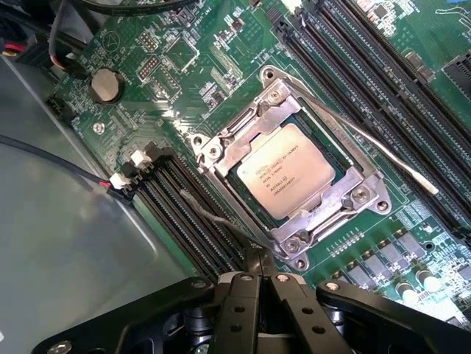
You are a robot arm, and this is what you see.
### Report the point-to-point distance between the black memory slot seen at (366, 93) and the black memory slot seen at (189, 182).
Approximately 4.3 inches

